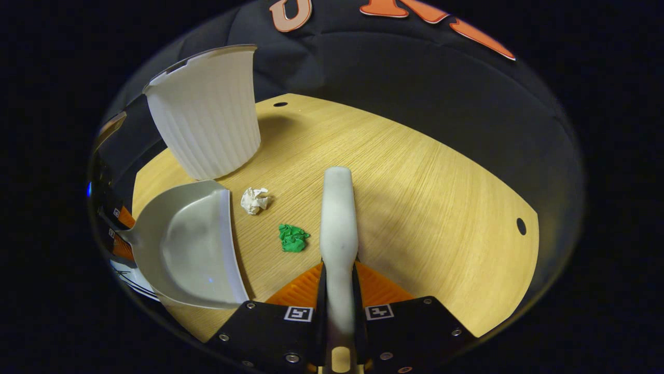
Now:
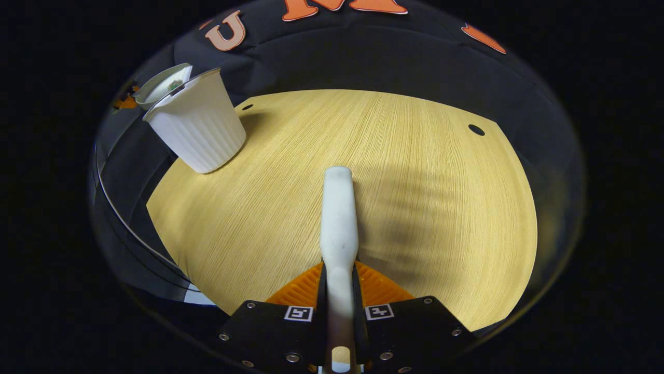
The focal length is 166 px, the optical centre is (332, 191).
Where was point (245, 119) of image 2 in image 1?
[267, 123]
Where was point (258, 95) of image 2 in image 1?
[298, 94]
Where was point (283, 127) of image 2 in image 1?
[304, 147]
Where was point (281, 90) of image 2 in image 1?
[325, 97]
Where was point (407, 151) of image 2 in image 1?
[439, 238]
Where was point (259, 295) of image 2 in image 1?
[206, 328]
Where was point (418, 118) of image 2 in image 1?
[467, 187]
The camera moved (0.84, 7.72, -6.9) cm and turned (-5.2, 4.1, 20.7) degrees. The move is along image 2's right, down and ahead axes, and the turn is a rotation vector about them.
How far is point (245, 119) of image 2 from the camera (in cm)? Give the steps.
Match in image 1: (267, 123)
Lens distortion: too large to triangulate
Estimated depth ≈ 39.9 cm
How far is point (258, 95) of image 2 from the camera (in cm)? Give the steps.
Match in image 1: (298, 94)
Lens distortion: too large to triangulate
Estimated depth ≈ 50.3 cm
